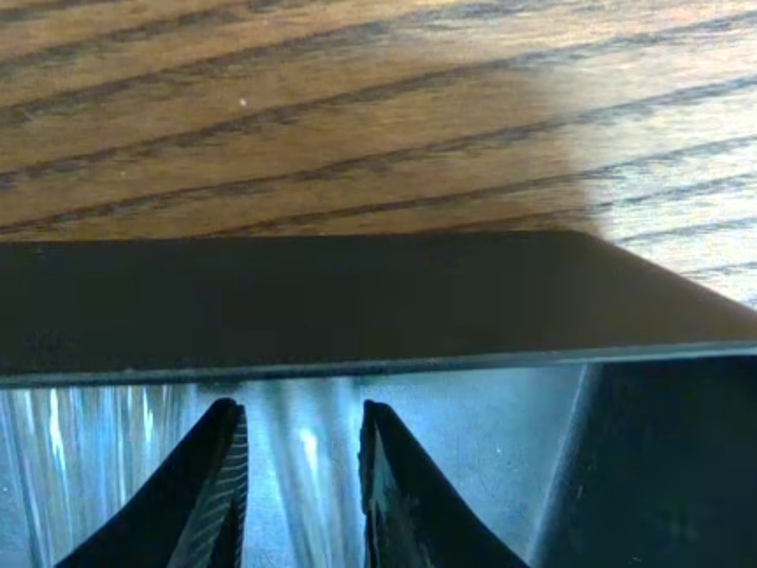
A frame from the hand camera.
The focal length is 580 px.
**Question:** Determine whether the tray at (271,312) is down or up from the test tube at (308,470) in the image.
**Answer:** up

**Question:** Thinking about the tray at (271,312), would the test tube at (308,470) need to go farther away from the camera or closer to the camera to end up in the same spot?
**Answer:** closer

